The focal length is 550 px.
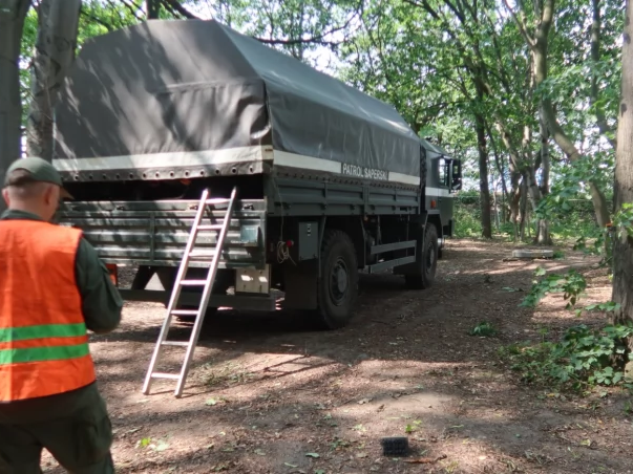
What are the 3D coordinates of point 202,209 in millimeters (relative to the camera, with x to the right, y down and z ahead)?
(-1095, -268, 5310)

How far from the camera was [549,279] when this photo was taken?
459 cm

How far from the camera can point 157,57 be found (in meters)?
5.87

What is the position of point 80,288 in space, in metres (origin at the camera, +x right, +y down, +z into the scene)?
(-0.82, 0.18, 1.95)

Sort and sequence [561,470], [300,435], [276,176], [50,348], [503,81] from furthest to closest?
[503,81] → [276,176] → [300,435] → [561,470] → [50,348]

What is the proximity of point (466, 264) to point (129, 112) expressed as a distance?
1057 cm

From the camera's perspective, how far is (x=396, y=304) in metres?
8.75

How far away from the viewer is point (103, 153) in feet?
20.0

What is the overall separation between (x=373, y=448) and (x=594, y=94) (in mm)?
7501

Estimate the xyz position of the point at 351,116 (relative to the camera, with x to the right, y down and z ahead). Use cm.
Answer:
(47, -160, 728)

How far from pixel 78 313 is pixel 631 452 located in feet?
10.8

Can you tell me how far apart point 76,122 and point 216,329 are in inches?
116

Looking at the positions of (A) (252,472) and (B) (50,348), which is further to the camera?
(A) (252,472)

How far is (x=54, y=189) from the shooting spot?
207cm

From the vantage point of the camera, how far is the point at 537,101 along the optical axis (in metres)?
9.34

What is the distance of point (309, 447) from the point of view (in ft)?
11.6

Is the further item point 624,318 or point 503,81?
point 503,81

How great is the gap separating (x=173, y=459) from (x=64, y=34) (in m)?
5.79

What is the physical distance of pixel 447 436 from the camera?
3593 millimetres

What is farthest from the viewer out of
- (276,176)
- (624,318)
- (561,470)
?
(276,176)

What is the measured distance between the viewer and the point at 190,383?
489cm

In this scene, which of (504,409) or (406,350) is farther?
(406,350)

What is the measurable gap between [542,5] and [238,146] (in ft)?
35.3
